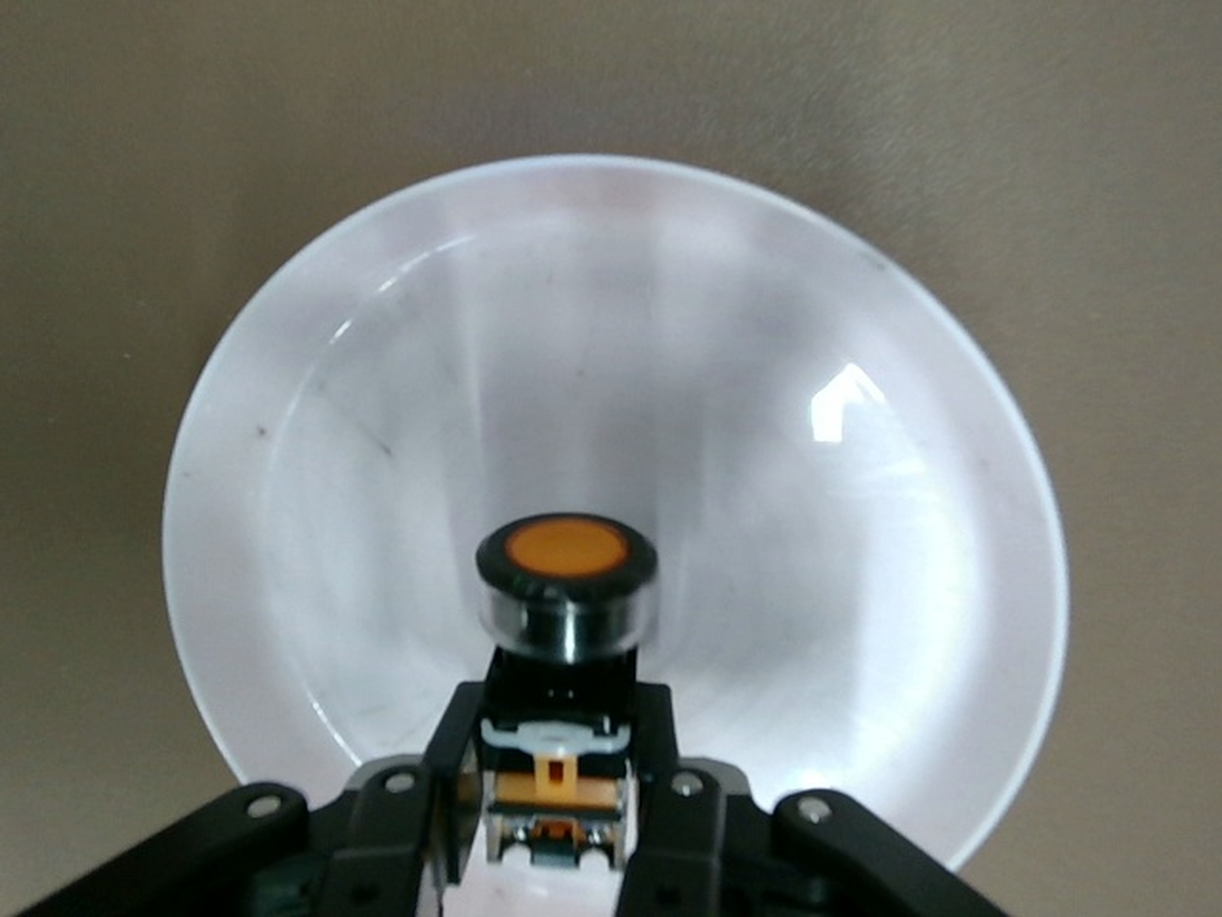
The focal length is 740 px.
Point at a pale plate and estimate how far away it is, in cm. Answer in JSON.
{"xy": [652, 344], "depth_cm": 14.7}
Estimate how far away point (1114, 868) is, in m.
0.175
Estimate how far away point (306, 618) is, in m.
0.173
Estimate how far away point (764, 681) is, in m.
0.164
